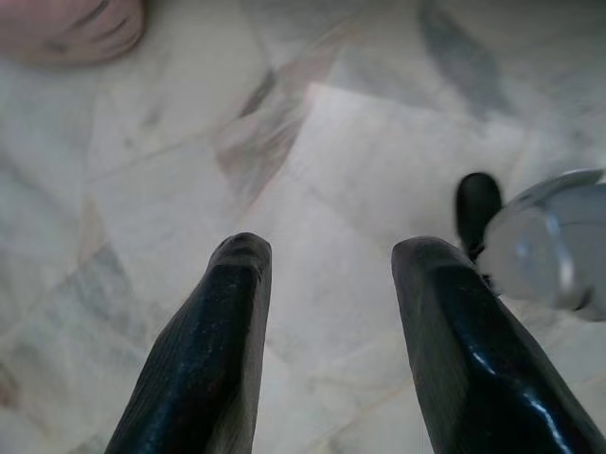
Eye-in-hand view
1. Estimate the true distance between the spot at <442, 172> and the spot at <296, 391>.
47.0 centimetres.
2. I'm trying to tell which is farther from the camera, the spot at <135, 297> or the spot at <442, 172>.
The spot at <135, 297>.
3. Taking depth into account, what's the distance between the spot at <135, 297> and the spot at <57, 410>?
38.6 centimetres.
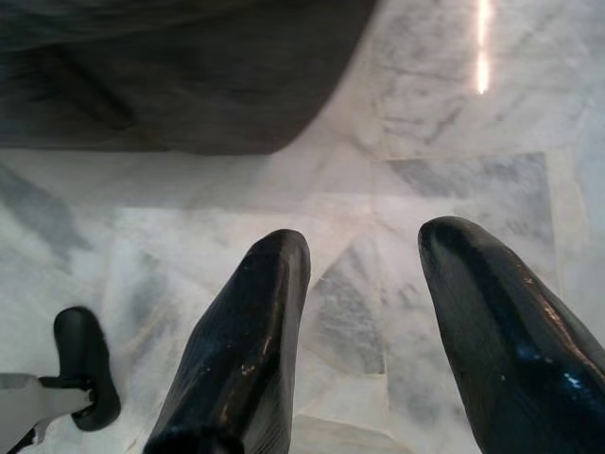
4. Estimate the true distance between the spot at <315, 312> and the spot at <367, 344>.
10.3 centimetres.
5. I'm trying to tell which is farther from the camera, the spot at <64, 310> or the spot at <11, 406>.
The spot at <64, 310>.
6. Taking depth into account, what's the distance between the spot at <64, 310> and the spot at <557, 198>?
86.3 centimetres.
